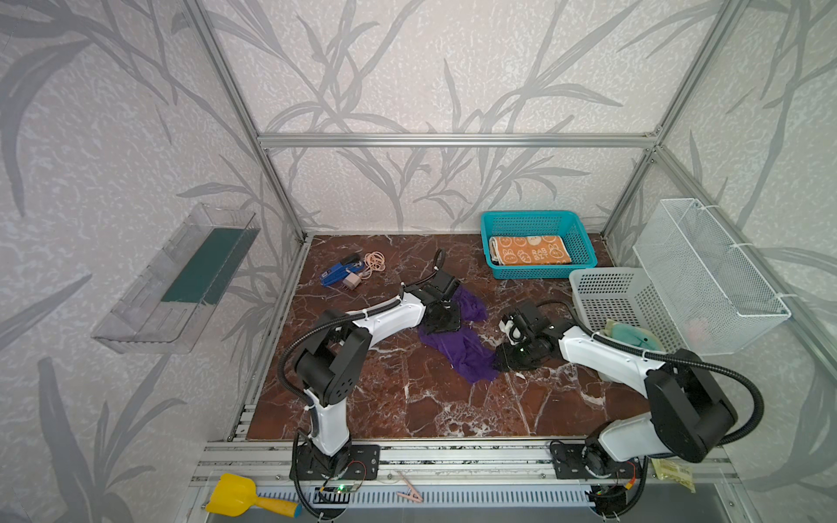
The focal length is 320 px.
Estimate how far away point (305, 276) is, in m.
1.127
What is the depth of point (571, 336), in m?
0.615
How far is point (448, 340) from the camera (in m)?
0.922
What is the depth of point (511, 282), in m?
1.103
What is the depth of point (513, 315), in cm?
75.1
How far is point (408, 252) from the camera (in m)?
1.198
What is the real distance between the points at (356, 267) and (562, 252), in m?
0.738
